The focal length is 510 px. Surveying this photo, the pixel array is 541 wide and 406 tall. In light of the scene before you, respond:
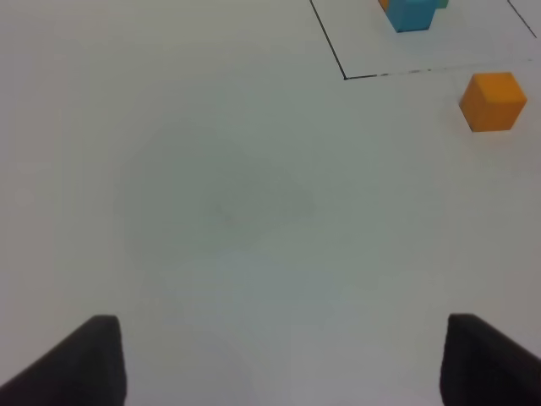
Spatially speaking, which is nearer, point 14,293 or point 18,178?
point 14,293

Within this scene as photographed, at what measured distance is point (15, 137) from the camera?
0.458 m

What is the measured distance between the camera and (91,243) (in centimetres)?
39.8

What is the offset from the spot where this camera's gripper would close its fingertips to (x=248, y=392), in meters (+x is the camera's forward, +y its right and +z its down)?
(0.213, -0.021, 0.091)

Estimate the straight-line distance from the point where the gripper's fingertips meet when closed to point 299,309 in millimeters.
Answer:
256

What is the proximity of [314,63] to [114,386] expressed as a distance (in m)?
0.476

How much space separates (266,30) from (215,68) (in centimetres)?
8.6

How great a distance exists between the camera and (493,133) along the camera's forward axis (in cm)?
49.9

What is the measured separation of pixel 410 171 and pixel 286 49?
201 millimetres

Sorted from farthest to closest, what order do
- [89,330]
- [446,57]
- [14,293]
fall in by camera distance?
[446,57]
[14,293]
[89,330]

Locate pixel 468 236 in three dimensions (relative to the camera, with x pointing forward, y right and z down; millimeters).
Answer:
(424, 159, 25)

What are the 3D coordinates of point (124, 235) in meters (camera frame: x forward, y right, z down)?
(0.404, -0.118, 0.023)

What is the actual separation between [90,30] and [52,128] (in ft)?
0.481

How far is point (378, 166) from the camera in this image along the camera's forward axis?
0.465 m

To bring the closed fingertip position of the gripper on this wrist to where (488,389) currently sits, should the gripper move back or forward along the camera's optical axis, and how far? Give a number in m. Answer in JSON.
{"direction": "back", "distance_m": 0.026}

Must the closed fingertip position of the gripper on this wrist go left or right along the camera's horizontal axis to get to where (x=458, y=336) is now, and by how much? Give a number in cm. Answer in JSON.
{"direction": "right", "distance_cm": 3.7}

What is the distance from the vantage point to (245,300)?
37.6 centimetres

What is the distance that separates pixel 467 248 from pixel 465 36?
29.3cm

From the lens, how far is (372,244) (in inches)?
16.28

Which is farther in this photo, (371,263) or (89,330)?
(371,263)

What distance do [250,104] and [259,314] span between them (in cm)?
22.2

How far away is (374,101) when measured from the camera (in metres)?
0.517

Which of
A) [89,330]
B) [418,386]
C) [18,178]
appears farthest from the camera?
[18,178]

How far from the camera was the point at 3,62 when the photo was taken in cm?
51.7

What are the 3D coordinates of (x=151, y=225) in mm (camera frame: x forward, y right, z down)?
(411, -99, 15)

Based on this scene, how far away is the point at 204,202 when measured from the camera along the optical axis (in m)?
0.428
